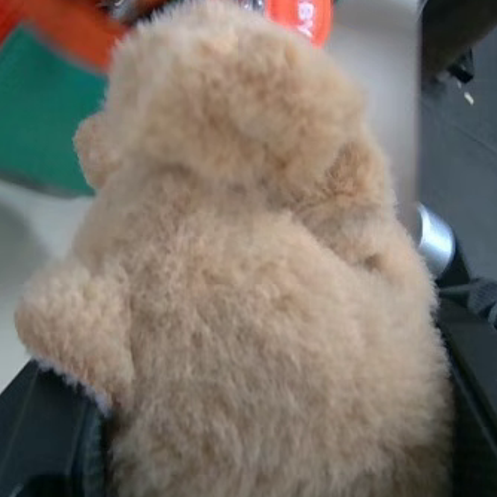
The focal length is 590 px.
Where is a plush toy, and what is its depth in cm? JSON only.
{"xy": [238, 304], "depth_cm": 6.9}
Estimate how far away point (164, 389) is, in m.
0.07
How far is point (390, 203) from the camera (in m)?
0.08
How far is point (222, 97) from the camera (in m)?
0.07
